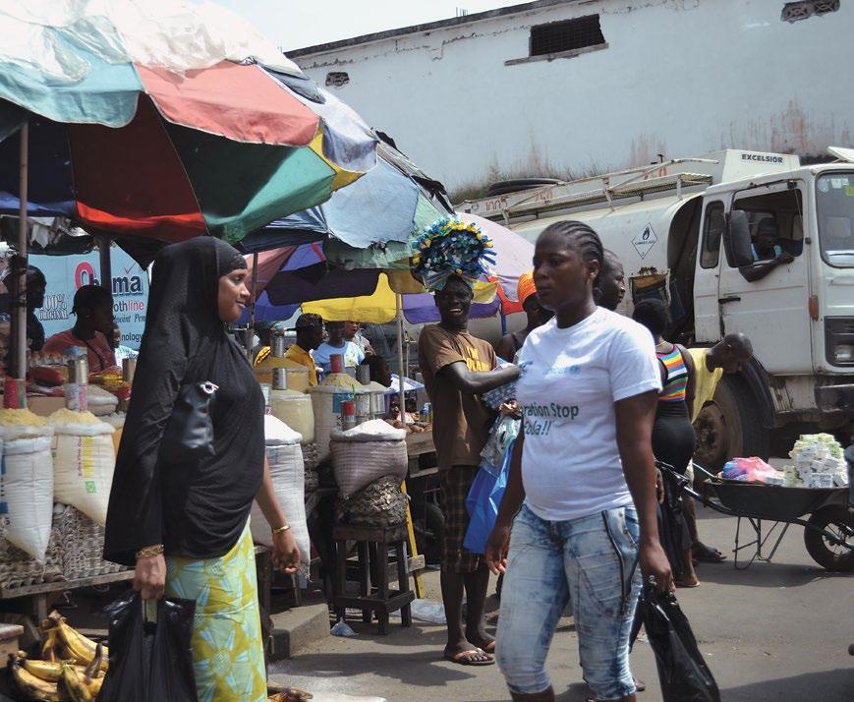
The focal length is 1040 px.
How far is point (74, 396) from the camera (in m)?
4.332
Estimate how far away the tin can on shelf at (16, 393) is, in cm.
412.1
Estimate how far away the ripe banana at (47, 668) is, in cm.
408.2
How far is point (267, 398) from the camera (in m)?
5.691
